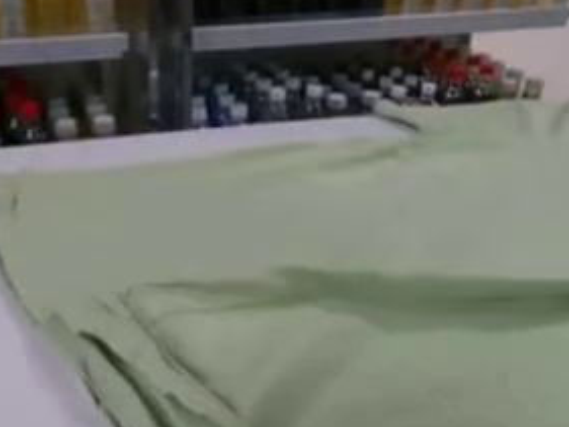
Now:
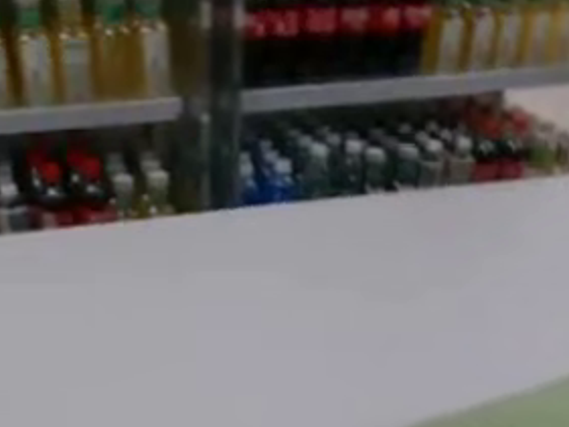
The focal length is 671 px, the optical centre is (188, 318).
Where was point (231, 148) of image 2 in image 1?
[183, 91]
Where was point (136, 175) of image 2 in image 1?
[80, 119]
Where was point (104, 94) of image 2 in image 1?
[40, 27]
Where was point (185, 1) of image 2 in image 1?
out of view
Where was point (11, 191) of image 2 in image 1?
out of view
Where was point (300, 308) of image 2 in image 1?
[247, 242]
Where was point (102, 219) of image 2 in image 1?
hidden
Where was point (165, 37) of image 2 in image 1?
out of view
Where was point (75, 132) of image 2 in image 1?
[13, 73]
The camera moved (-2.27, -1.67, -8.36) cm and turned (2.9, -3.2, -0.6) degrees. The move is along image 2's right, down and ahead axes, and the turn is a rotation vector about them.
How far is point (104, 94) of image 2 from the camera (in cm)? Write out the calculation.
Same point in image 1: (40, 27)
Lens distortion: small
Without the rotation = (40, 27) rotated by (-2.9, 3.2, 0.6) degrees = (84, 68)
Disparity in y = 68 - 94 = -26 px
Pixels from centre = 68 - 318 = -250 px
Depth = (focal length * move down - pixels from centre * move ahead) / disparity = (671 * (-1.67) - (-250) * (-8.36)) / (-26) = (-1120.57 - 2090) / (-26) = -3210.57 / (-26) = 123.5 cm
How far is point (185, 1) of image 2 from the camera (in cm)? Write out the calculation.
Same point in image 1: out of view, so can't triangulate
Depth by eye ~ 115.9 cm
